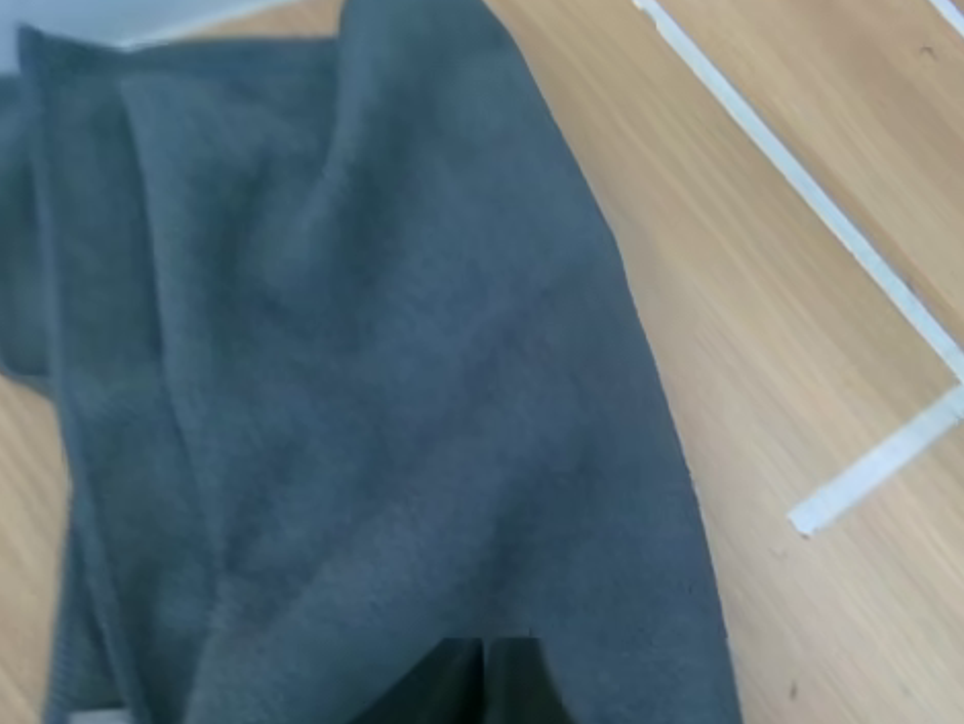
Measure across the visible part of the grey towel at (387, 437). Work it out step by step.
True size ≈ 17.7 cm
Edges: (71, 475), (666, 404)
Size in the image = √((666 − 71)² + (475 − 404)²) = 599 px
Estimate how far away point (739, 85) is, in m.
0.376
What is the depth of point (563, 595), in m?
0.237
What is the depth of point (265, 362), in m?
0.255
